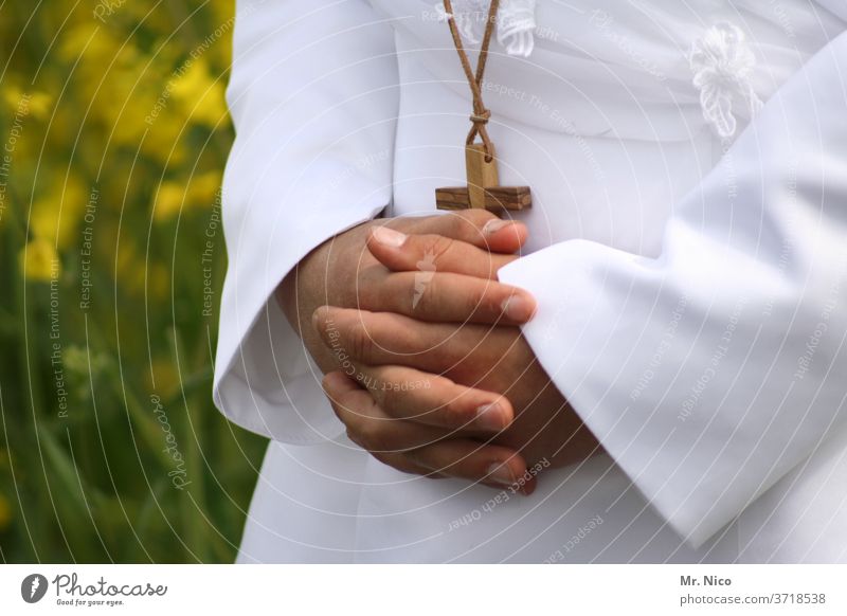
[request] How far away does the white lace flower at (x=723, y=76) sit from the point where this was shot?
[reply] About 43.0 cm from the camera.
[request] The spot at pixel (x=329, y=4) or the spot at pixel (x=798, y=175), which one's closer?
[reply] Looks like the spot at pixel (x=798, y=175).
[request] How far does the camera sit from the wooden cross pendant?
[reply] I'd say 46.2 cm.
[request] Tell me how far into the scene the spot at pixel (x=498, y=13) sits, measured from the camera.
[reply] About 45.7 cm.
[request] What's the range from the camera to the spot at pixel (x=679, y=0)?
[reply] 43.8 cm.
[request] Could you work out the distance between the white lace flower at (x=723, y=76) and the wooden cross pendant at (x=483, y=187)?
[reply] About 8.2 cm apart.
